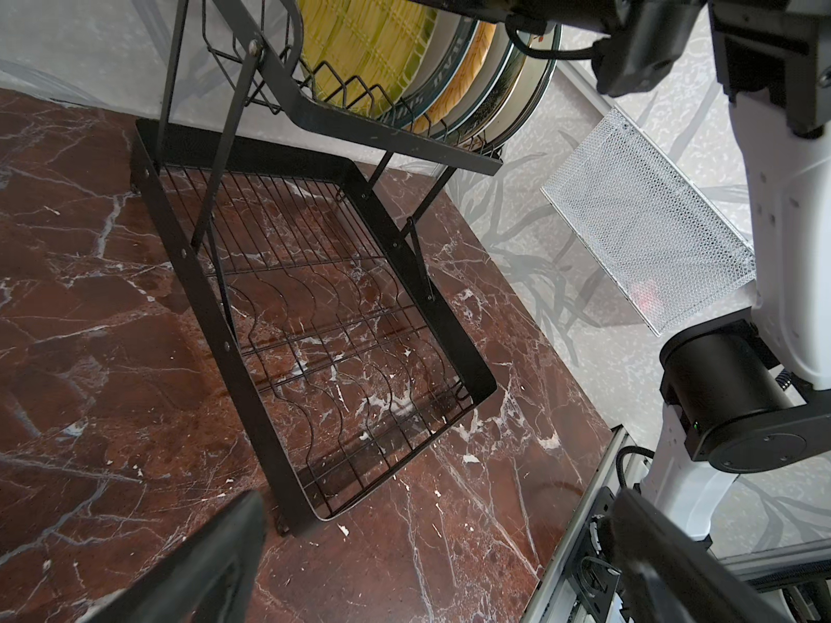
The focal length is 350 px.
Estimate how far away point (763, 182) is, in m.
0.181
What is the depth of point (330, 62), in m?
0.306
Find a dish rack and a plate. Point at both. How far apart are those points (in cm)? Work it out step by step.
Dish rack: pixel (352, 366), depth ≈ 43.0 cm
Plate: pixel (370, 37), depth ≈ 28.3 cm
Offset across the image ≈ 27.7 cm
Depth offset = 43.0 - 28.3 = 14.7 cm
Distance = √(offset across the image² + depth offset²) = √(27.7² + 14.7²) = 31.4 cm
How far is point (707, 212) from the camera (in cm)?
60.5
